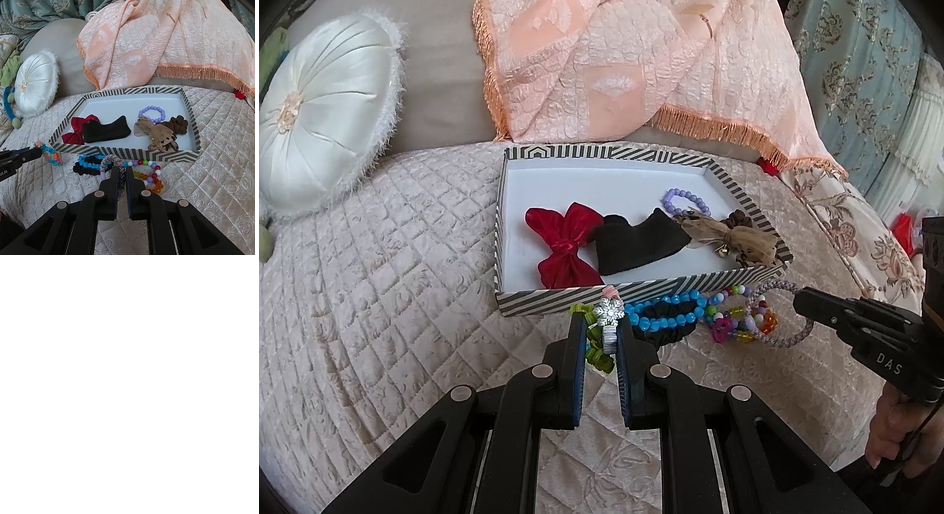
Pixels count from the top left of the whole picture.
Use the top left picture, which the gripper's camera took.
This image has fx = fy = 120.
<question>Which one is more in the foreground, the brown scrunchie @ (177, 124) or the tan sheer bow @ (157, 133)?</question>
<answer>tan sheer bow</answer>
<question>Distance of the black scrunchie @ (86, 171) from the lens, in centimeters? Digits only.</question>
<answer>20.7</answer>
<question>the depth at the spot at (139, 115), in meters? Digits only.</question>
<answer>0.304</answer>
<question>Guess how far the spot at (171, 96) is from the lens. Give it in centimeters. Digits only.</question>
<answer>34.6</answer>
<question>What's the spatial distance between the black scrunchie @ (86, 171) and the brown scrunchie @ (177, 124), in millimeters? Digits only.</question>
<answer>199</answer>
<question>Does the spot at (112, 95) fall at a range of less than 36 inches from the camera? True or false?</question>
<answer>True.</answer>
